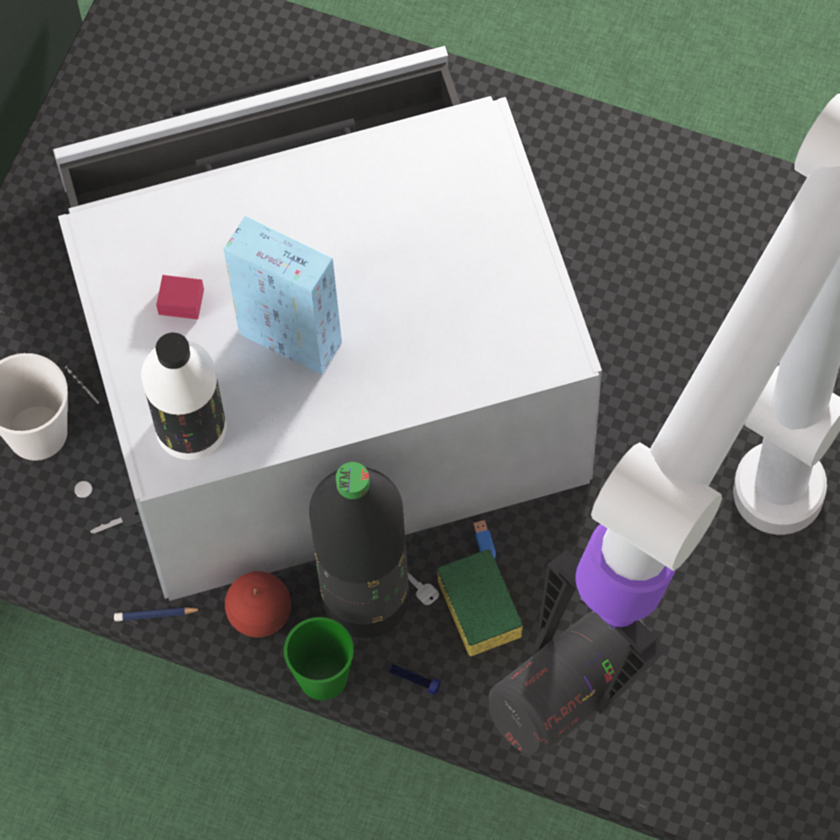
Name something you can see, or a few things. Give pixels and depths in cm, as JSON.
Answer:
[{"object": "cup", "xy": [33, 406], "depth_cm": 295.6}, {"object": "sponge", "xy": [480, 602], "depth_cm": 282.4}]

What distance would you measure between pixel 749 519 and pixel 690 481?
0.691 m

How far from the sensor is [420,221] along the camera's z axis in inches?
107.99

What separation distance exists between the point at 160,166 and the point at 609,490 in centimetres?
100.3

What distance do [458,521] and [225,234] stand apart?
0.394m

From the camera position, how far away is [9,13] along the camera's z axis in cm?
316.1

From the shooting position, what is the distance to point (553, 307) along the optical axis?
2.702 meters

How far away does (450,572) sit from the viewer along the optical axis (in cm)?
283.7

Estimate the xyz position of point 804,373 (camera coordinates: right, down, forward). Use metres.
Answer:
(0.348, -0.042, 2.574)

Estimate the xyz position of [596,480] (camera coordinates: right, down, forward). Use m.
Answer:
(0.181, 0.062, 2.914)

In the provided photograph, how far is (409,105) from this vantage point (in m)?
3.082

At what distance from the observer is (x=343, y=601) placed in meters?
2.763

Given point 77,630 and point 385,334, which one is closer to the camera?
point 385,334

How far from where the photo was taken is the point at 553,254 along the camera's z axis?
2.725 metres

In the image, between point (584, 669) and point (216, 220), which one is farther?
point (216, 220)

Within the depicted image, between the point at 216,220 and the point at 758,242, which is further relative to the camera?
the point at 758,242

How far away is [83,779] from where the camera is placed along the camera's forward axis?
11.743 ft

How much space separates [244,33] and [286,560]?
635 millimetres
